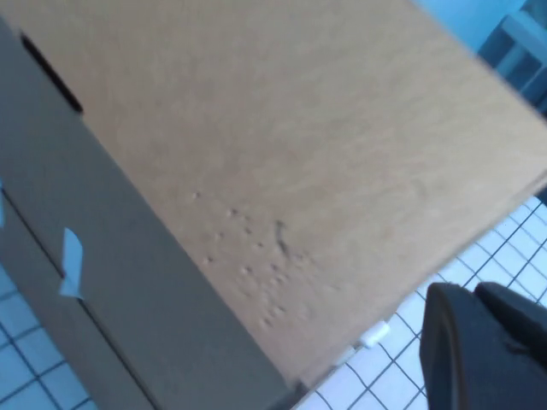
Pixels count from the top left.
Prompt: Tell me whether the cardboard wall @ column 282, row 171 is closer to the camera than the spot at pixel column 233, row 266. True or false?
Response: False

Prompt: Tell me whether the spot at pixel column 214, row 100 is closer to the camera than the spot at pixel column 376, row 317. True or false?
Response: False

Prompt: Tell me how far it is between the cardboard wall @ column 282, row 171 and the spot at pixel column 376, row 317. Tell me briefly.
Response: Roughly 0.072 m.

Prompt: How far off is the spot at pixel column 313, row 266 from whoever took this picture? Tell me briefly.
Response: 0.200 m or so.

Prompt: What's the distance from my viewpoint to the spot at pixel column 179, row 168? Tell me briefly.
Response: Maybe 0.205 m.

